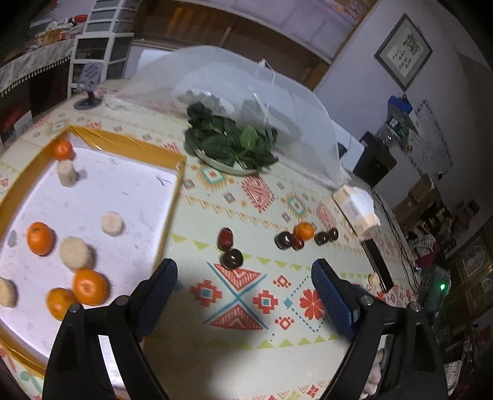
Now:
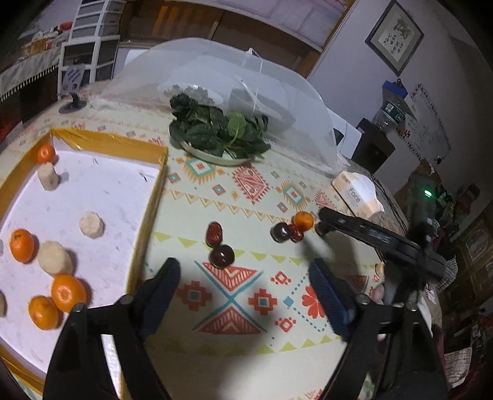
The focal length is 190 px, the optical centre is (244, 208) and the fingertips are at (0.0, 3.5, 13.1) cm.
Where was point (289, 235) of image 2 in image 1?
[291, 243]
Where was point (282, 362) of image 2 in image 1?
[280, 357]
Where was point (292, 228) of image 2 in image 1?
[294, 237]
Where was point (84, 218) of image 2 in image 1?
[105, 216]
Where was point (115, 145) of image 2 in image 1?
[133, 147]
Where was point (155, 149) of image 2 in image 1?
[173, 155]
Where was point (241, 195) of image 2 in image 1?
[249, 204]
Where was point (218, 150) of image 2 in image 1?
[230, 160]
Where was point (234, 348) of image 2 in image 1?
[239, 341]
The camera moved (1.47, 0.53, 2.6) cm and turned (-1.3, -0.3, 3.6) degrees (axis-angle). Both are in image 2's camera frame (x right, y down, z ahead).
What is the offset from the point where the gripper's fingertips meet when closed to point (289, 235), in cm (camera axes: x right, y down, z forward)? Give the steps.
Match in image 1: (291, 243)
Lens distortion: small
Corrected for the turn = (291, 243) rotated by (1.3, 0.3, -3.6) degrees = (294, 236)
Parallax in x = 294 - 289 = 5 px, too small to triangulate
Depth by eye ≈ 26.4 cm
Right of the camera ≈ 6.4 cm
Down from the camera ≈ 3.8 cm
Offset = (right, down, depth) - fingertips = (6.4, 3.8, 26.4) - (0.0, 3.5, 13.1) = (6.4, 0.3, 13.3) cm
Between the fingers? no
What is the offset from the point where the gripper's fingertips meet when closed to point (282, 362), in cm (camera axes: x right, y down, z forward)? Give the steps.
Match in image 1: (280, 357)
Lens distortion: too large to triangulate
Depth by eye ≈ 15.6 cm
Right of the camera ≈ 4.1 cm
Down from the camera ≈ 17.1 cm
Offset = (right, down, depth) - fingertips = (4.1, 17.1, 15.6) - (0.0, 3.5, 13.1) = (4.1, 13.6, 2.5) cm
Between the fingers? no
